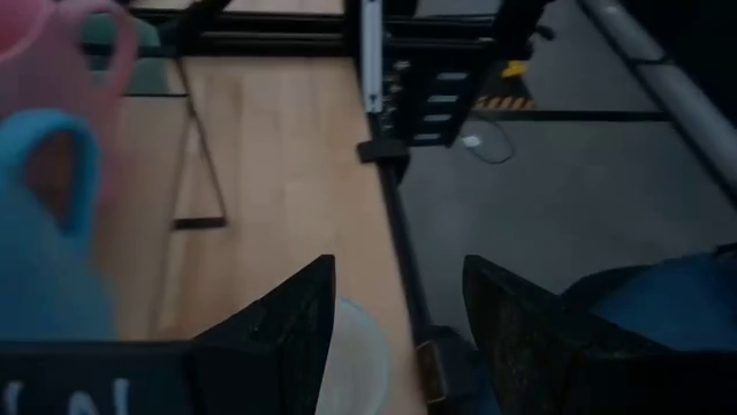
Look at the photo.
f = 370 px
How far would my fingertips travel in a straight line to get to the pink mug?
A. 7.9 cm
B. 15.3 cm
Answer: B
